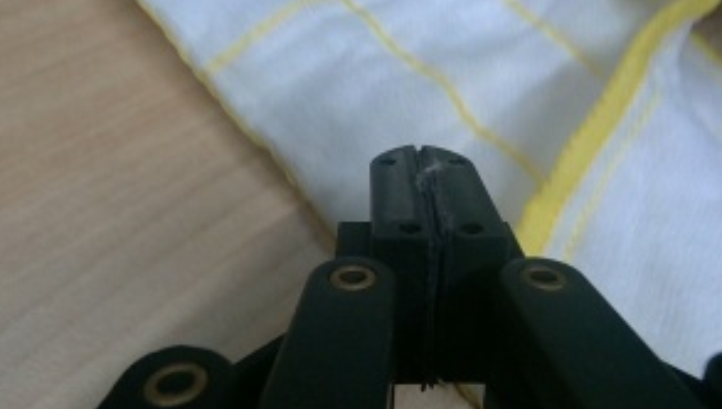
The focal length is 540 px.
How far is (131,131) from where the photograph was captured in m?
0.13

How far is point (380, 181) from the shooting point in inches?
3.66

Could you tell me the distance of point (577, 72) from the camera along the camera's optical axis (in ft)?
0.47

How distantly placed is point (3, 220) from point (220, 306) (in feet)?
0.17

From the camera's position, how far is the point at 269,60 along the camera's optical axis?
129mm

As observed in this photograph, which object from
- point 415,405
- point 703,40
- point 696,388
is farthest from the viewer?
point 703,40

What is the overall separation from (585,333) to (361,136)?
7.2 centimetres

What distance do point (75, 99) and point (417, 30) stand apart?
0.292 feet

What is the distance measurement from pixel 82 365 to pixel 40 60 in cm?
8.0

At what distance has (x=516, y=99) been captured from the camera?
132 millimetres

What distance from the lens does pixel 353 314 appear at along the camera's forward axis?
0.07 meters

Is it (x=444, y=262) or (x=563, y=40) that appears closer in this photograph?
(x=444, y=262)

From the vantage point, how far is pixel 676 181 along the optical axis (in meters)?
0.14

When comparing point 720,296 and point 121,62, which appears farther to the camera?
point 121,62

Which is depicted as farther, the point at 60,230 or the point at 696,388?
the point at 60,230

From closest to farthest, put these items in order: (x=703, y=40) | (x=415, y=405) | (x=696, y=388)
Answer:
(x=696, y=388)
(x=415, y=405)
(x=703, y=40)

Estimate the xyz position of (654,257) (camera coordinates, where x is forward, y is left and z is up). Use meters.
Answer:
(0.128, -0.071, -0.013)

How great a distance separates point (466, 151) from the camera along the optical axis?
0.12 metres

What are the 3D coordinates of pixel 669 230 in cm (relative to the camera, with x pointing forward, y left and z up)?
(13.1, -7.6, -0.6)

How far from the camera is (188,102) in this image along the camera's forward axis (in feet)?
0.45

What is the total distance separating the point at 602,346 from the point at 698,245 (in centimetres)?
9.1

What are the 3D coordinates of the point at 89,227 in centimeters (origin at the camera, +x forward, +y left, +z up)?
(12.0, 6.0, -0.5)
